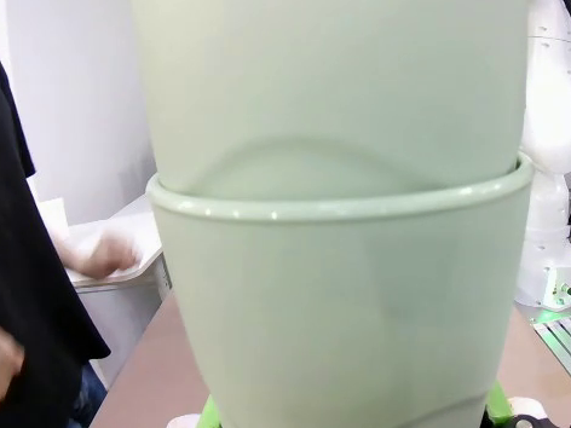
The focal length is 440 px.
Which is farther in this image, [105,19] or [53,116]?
[105,19]

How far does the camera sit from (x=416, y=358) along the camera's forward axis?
0.072 meters

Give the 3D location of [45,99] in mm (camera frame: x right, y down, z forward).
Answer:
(-1115, -535, 1783)

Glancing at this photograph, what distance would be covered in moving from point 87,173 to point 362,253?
2364 millimetres

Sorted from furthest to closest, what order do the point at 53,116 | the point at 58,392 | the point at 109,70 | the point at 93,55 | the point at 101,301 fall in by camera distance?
the point at 109,70
the point at 93,55
the point at 101,301
the point at 53,116
the point at 58,392

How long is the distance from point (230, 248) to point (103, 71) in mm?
2766

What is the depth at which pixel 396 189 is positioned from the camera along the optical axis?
0.063 meters

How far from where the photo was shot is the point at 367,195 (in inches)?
2.48

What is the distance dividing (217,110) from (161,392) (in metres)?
0.569

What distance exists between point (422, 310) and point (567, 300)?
90.1 cm

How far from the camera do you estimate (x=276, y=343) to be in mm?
73

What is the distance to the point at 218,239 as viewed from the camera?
69mm

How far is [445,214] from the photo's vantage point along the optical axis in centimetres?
6.3

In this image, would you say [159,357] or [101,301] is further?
[101,301]

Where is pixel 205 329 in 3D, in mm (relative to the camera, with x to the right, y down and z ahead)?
(-16, 22, 81)

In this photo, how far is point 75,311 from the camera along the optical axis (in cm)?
65.3

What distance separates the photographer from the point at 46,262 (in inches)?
24.26

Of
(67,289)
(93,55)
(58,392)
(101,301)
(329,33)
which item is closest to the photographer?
(329,33)

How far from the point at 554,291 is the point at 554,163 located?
274mm

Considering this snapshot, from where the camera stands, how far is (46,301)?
607 millimetres

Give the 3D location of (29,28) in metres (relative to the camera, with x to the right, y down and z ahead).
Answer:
(-1.156, -0.837, 1.618)

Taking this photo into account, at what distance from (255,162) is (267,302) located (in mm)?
23

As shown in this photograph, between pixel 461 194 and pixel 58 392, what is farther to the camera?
pixel 58 392
